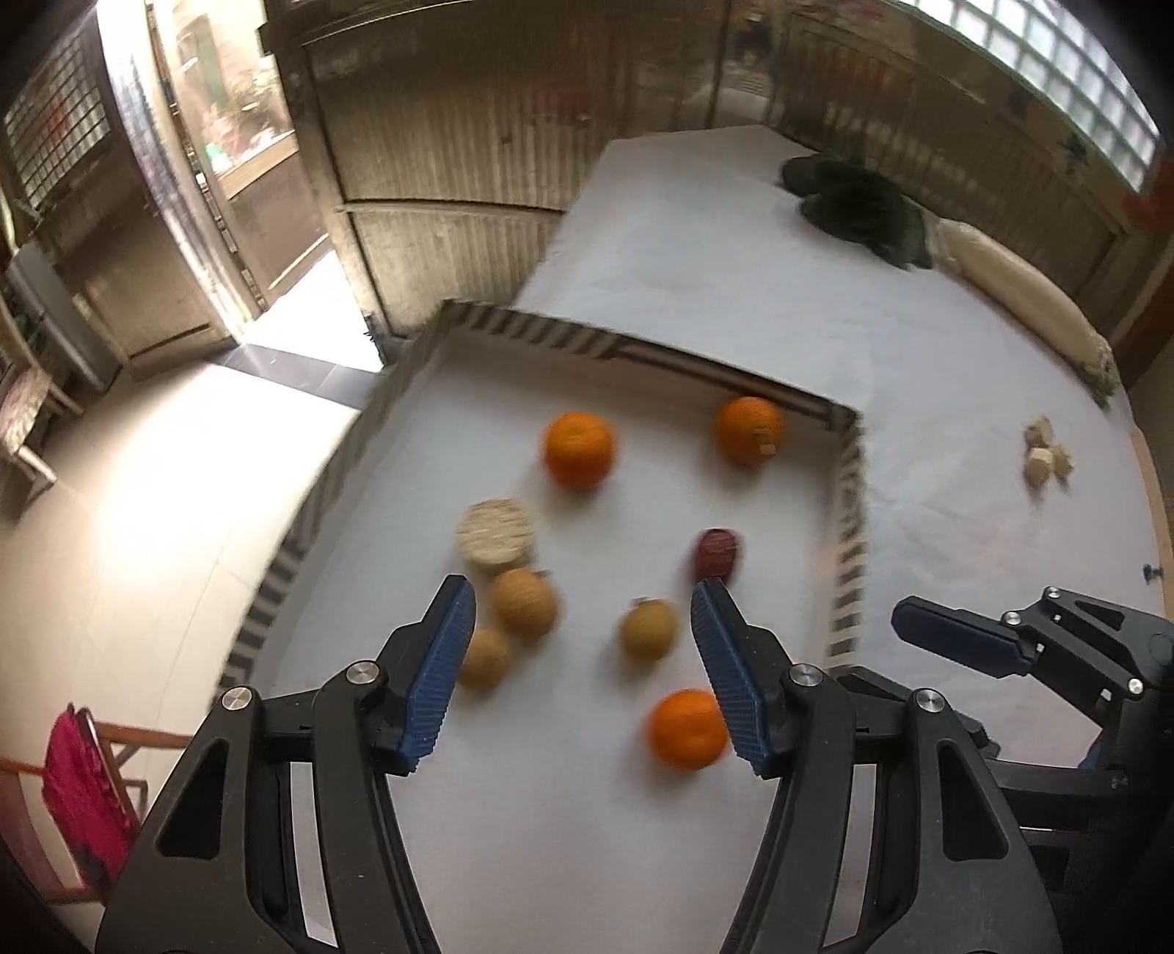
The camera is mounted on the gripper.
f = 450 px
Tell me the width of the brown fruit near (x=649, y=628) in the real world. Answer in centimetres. 2.3cm
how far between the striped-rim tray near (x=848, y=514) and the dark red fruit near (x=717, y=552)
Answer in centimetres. 6.7cm
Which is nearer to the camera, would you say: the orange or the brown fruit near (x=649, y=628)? the orange
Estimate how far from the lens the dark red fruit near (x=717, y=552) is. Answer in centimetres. 17.5cm
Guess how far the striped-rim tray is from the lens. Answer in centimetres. 17.8cm
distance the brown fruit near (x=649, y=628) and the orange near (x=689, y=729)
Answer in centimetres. 4.0cm
